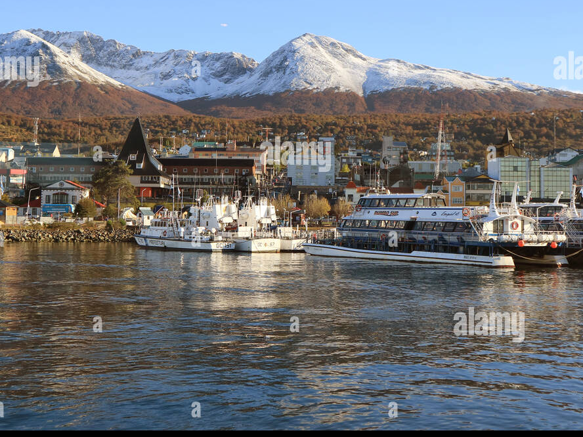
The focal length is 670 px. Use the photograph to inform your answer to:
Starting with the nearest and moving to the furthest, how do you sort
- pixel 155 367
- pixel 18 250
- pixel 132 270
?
pixel 155 367, pixel 132 270, pixel 18 250

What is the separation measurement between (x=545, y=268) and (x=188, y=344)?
40.8 m

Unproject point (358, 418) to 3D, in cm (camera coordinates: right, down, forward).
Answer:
(159, 477, 1630)

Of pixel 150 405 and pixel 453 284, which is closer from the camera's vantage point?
pixel 150 405

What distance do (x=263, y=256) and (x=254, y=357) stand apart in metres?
48.7

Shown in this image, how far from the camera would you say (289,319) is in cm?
3048

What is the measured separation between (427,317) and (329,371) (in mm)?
11371

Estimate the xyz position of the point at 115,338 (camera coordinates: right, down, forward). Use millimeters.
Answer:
(-6660, 4535, 25768)

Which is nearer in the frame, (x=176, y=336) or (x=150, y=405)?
(x=150, y=405)

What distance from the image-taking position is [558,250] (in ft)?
191

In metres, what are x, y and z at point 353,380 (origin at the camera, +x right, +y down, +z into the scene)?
(1.81, 4.70, 19.78)

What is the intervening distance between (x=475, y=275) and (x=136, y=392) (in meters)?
37.0

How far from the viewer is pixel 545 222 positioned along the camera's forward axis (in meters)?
67.6

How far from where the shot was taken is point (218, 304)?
3520 centimetres

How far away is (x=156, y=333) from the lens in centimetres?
2684

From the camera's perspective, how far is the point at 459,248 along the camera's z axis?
6071 cm

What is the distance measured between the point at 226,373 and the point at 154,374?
213 cm

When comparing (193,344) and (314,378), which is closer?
(314,378)

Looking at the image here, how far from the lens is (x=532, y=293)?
40126 mm

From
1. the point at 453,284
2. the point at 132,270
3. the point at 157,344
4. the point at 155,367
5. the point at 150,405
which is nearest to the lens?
the point at 150,405

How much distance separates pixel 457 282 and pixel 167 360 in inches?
1127

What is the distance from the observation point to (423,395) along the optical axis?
18.2 meters

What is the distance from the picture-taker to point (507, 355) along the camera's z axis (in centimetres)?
2313
